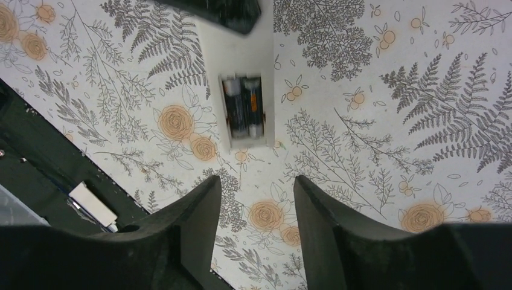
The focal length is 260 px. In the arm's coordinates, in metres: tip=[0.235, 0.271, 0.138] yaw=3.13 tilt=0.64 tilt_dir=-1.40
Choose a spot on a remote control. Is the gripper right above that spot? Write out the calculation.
Remote control: pixel (238, 51)
Where the gripper would land: (274, 134)
Gap right in the image ≈ -0.006 m
Gap up in the image ≈ 0.069 m
Image right, in the arm's axes = (cos(yaw), sin(yaw)) = (cos(3.13), sin(3.13)) = (-1.000, 0.012)
Image up, in the arm's axes = (-sin(yaw), cos(yaw)) = (-0.012, -1.000)
Move = gap right × image right + gap up × image up = -0.006 × (-1.000, 0.012) + 0.069 × (-0.012, -1.000) = (0.005, -0.069) m
Target = tip + move = (0.235, 0.271) + (0.005, -0.069) = (0.240, 0.202) m
Distance to move = √(0.005² + (-0.069)²) = 0.069 m
Lined up (within 0.02 m)? 0.069 ≥ 0.02, so no
